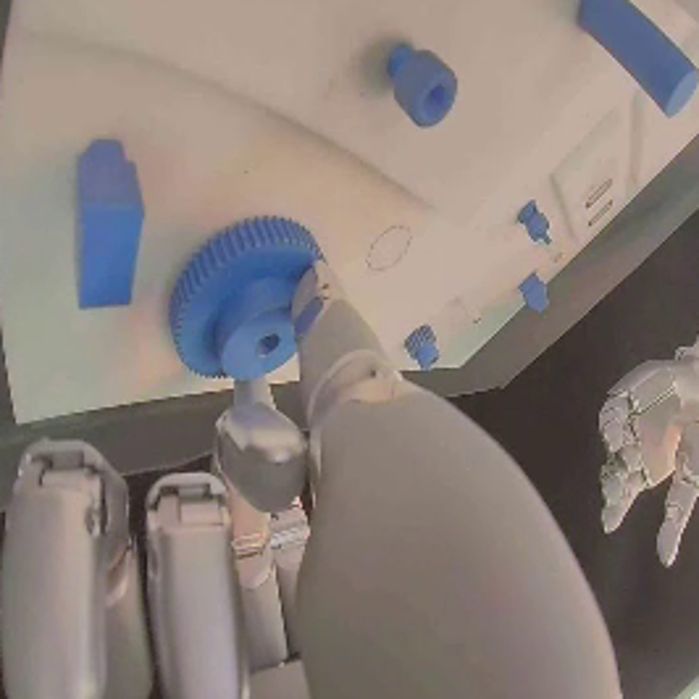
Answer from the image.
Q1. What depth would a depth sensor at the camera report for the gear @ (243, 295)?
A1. 5 in

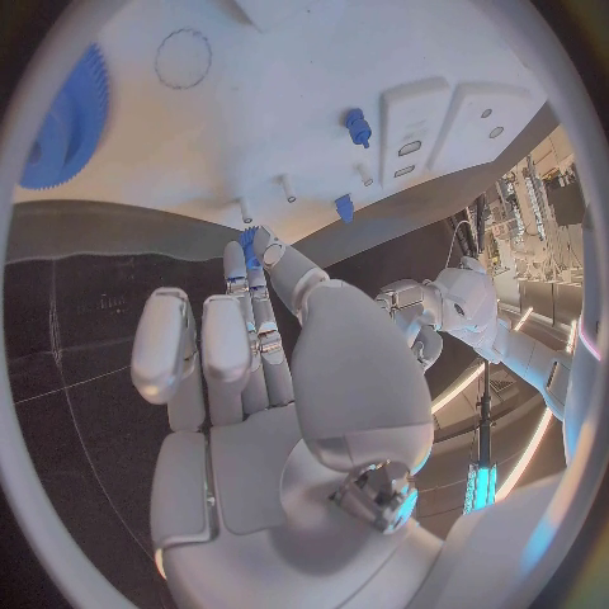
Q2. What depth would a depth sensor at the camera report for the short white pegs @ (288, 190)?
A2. 5 in

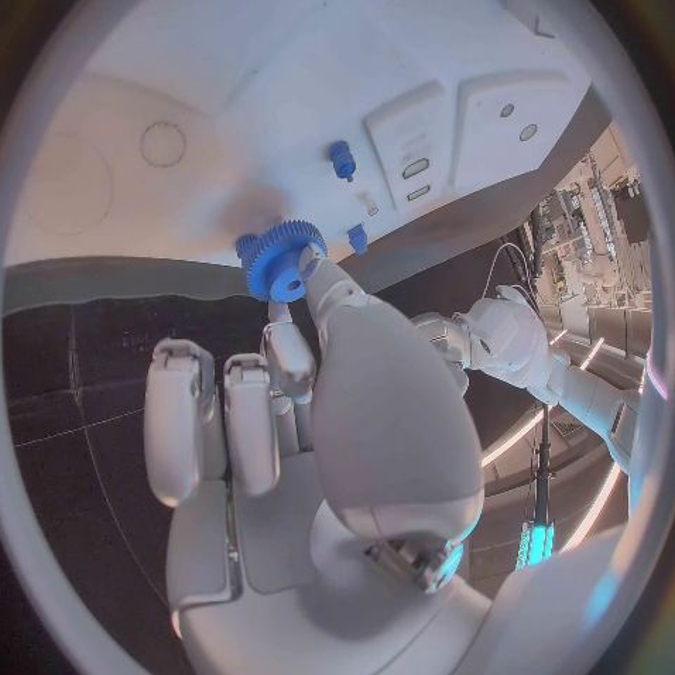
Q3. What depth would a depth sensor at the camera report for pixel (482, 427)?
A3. 38 in

